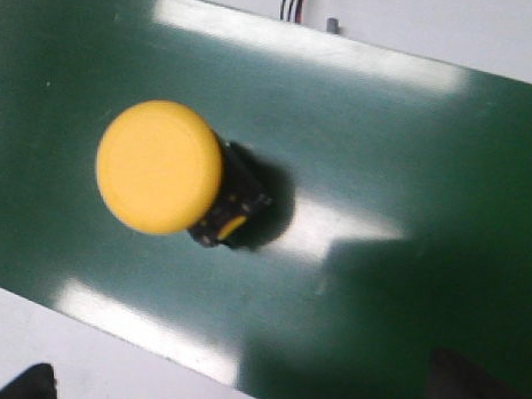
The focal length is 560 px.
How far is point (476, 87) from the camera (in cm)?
20.9
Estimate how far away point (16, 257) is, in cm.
25.4
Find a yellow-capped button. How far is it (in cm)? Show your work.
Location: (160, 157)
Edges: (159, 101), (159, 233)
Size in pixels = 233 - 101 = 132 px
True size ~ 3.9 cm
Distance = focal length * true size / size in pixels = 560 * 3.9 / 132 = 16.5 cm
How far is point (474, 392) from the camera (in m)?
0.094
